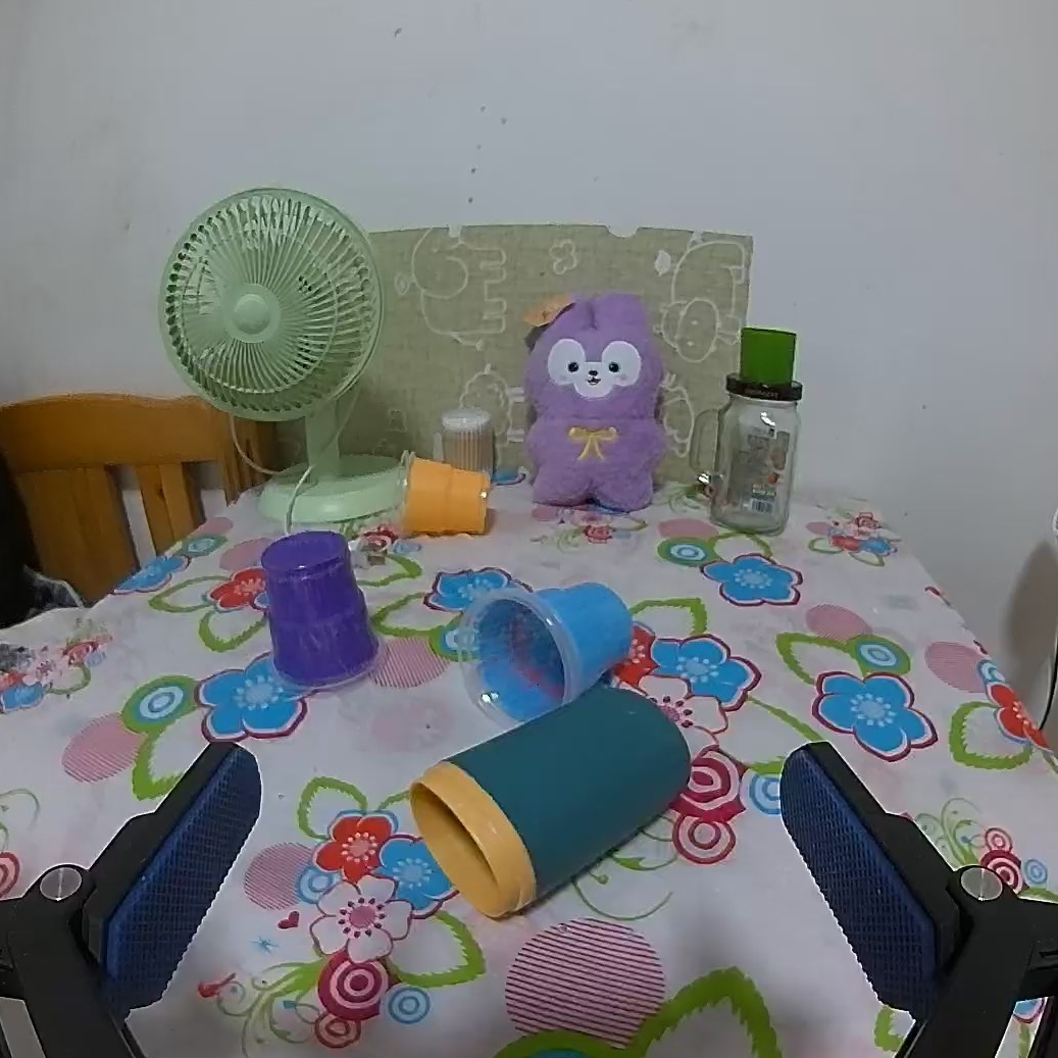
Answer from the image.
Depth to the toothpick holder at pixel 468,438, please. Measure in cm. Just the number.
66.2
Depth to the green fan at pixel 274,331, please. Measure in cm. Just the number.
47.7
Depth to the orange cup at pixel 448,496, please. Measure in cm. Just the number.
53.1
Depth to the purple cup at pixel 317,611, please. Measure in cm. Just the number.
33.9
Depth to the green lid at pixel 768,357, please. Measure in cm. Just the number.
49.6
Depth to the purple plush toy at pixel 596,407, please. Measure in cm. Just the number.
57.6
